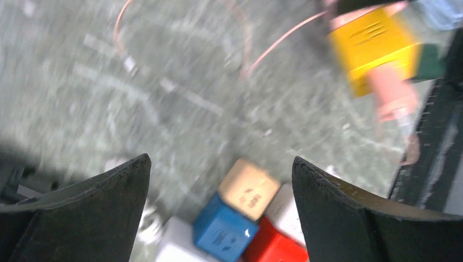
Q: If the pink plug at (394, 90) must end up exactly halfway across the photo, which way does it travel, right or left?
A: left
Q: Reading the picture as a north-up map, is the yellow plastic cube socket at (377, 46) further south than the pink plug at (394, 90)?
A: no
